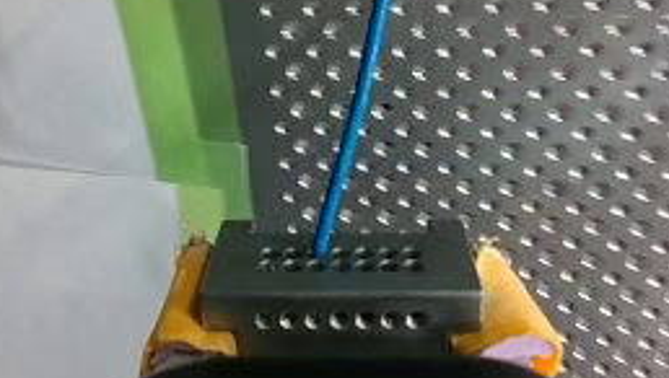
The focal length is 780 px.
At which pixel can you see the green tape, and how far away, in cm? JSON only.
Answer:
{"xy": [177, 32], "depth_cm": 36.6}

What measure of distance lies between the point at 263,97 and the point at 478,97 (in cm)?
10.2

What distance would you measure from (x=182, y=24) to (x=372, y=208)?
0.425 feet

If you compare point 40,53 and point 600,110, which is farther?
point 40,53

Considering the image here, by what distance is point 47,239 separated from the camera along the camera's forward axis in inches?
18.15

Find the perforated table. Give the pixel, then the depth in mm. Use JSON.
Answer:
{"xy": [618, 97], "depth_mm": 339}

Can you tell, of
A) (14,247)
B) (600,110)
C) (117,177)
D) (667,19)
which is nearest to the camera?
(667,19)

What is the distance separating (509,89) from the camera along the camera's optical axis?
0.347m

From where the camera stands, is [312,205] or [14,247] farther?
[14,247]

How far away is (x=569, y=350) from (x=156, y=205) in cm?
23.5

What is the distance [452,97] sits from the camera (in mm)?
355

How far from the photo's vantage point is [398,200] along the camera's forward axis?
39.0cm

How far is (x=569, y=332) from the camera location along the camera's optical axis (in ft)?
1.353

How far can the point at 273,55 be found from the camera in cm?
36.2

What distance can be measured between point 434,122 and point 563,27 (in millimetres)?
71

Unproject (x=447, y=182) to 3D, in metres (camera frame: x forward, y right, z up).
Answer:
(0.379, 0.055, 0.003)

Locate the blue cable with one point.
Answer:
(372,58)

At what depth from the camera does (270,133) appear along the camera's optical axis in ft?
1.261

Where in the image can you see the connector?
(343, 275)

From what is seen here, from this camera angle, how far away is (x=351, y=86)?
0.362 metres

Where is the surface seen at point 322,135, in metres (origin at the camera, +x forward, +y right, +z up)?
(0.379, -0.006, 0.026)
